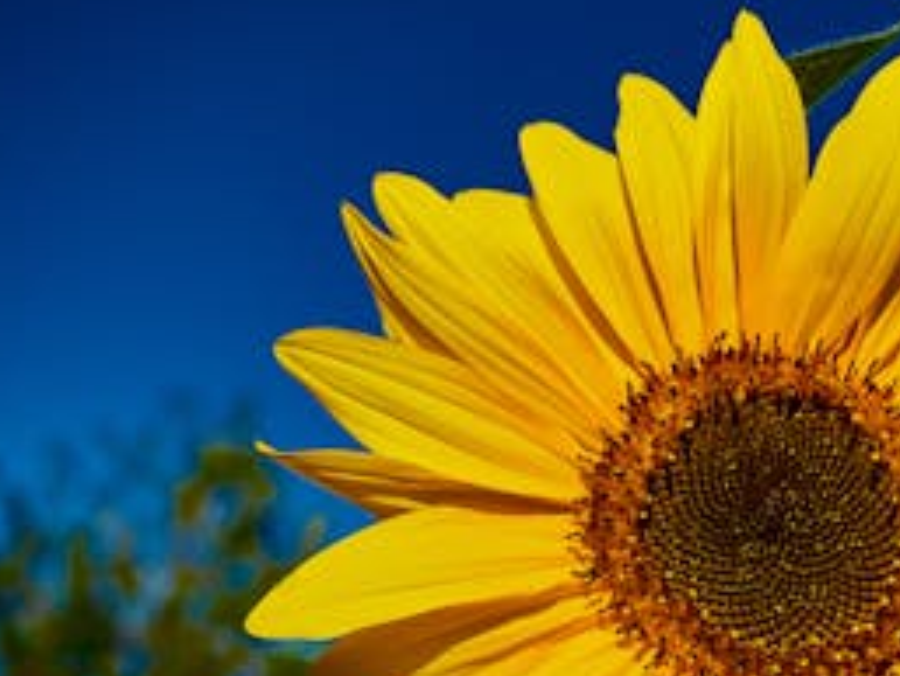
**Say how far the spot at pixel (796, 450) is from the flower disc florets seen at (768, 534).**
~21 mm

**Distance from camera to the flower disc florets seen at (768, 534): does it exceed 200 mm? (Y/N)**
Y

**Let me know the depth of the spot at pixel (621, 236).**
~398 mm

**What's the depth of the spot at pixel (863, 369) in this frame?**
~416 mm

**Please tell me the depth of the spot at pixel (796, 450) as seen from the camera.**
~431 mm

**If I drew a straight line from the spot at pixel (849, 169) to the spot at pixel (863, 369), how long would it be?**
~39 mm

